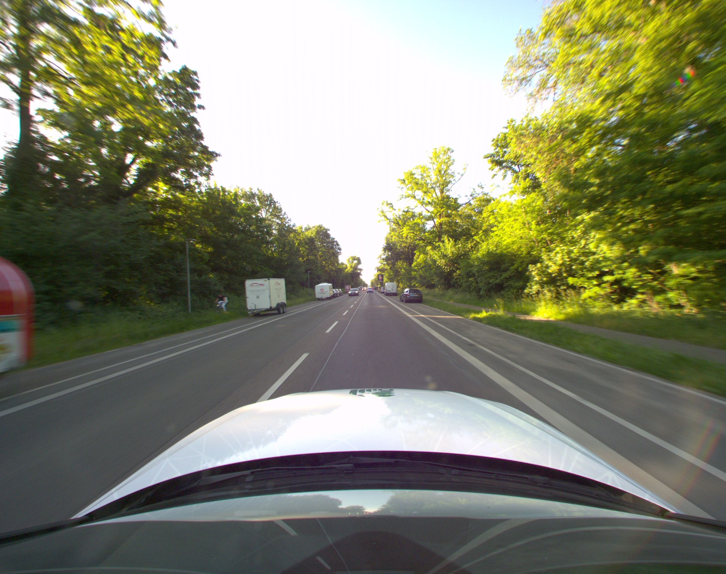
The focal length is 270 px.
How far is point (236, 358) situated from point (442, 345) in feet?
16.4

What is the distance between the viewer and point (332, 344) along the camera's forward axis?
7.25 meters

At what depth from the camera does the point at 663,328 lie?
8.37 meters

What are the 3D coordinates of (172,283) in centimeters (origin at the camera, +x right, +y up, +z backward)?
(-1728, 15, -2407)

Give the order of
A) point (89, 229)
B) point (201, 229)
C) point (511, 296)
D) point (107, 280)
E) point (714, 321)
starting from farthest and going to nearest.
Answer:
1. point (511, 296)
2. point (201, 229)
3. point (107, 280)
4. point (89, 229)
5. point (714, 321)

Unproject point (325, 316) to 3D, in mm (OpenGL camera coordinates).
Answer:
(-2349, -1670, -14794)

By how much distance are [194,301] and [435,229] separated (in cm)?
3599

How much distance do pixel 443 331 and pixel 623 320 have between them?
6555mm

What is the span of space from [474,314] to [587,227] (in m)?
6.14

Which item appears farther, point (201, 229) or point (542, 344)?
point (201, 229)

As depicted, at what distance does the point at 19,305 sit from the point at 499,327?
12.0 metres

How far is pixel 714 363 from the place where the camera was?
501 cm

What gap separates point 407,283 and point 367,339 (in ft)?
205

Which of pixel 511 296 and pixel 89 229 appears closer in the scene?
pixel 89 229

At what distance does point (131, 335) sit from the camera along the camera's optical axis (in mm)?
9877

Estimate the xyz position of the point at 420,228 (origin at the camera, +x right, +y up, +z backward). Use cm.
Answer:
(754, 814, -3935)

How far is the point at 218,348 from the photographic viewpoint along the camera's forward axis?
24.6 feet

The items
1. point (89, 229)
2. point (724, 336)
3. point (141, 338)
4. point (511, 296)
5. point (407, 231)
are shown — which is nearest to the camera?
point (724, 336)

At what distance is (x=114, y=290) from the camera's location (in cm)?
1606

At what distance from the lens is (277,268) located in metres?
38.2

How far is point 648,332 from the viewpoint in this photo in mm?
8577

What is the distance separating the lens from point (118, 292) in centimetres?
1644

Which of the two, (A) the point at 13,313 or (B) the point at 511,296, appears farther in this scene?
(B) the point at 511,296
